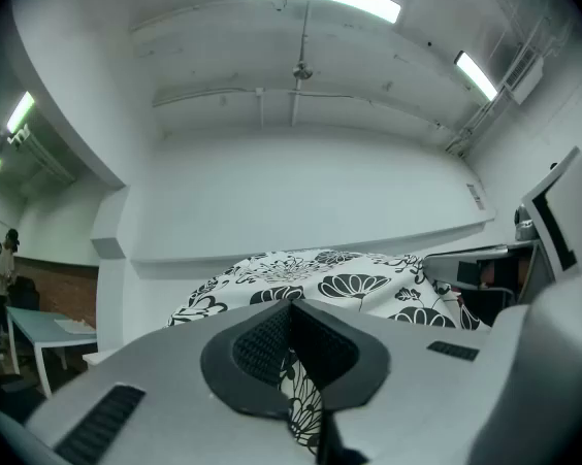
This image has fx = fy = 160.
Operator: Where along the depth axis is the surface at (315, 317), counting from the camera? (Unit: mm)
Robot: Depth: 81 millimeters.
Operator: Let me know the depth of the surface at (366, 344). (Unit: mm)
Robot: Roughly 54 millimeters from the viewpoint.
Operator: Need depth of the surface at (232, 319) from the camera. (Unit: mm)
Robot: I'd estimate 76 millimeters.
Operator: Is the surface at (365, 351) farther from the camera than the surface at (353, 324), or is it the other way around?
Robot: The surface at (353, 324), it's more distant.
